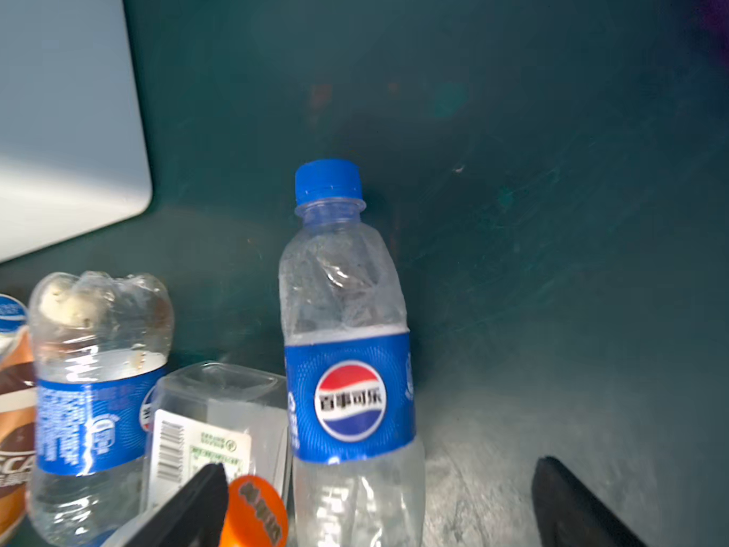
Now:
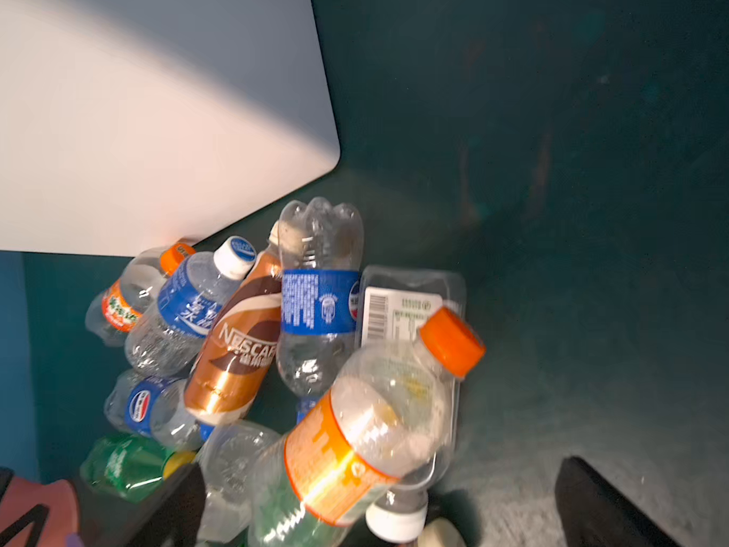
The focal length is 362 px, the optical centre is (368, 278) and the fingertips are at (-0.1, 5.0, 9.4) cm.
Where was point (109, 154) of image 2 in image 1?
out of view
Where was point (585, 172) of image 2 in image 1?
[433, 277]
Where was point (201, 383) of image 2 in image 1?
out of view
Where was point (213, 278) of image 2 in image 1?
out of view
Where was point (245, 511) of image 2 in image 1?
out of view
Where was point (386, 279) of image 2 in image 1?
[183, 401]
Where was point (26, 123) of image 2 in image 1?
out of view
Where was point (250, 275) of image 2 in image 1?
[5, 358]
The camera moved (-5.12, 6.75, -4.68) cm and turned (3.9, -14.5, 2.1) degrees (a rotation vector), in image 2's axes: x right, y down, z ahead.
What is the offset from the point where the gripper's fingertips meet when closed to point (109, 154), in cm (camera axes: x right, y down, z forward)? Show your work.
Match in image 1: out of view, so can't triangulate
Depth ≈ 21.2 cm
Right of the camera ≈ -15.3 cm
Down from the camera ≈ -6.8 cm
Offset = (right, down, depth) − fingertips = (-15.3, -6.8, 21.2) − (-0.1, 5.0, 9.4) = (-15.2, -11.8, 11.8) cm
Between the fingers? no
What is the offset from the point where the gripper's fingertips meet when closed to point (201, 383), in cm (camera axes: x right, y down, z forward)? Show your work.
Match in image 1: out of view, so can't triangulate
Depth ≈ 28.6 cm
Right of the camera ≈ -13.3 cm
Down from the camera ≈ 7.8 cm
Offset = (right, down, depth) − fingertips = (-13.3, 7.8, 28.6) − (-0.1, 5.0, 9.4) = (-13.2, 2.8, 19.2) cm
Between the fingers? no
